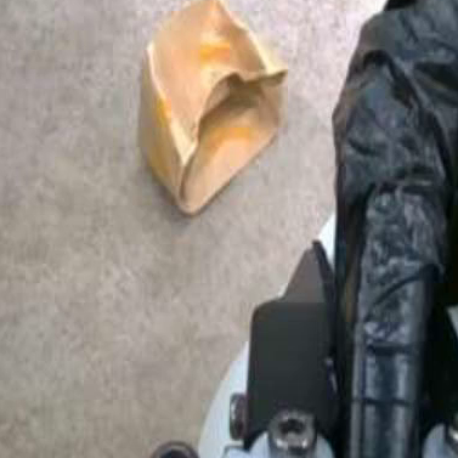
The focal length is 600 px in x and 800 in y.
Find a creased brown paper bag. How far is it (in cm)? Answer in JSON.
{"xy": [213, 82], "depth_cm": 58.0}
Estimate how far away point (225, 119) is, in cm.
60.5
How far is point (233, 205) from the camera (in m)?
0.587
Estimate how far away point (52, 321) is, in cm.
48.5
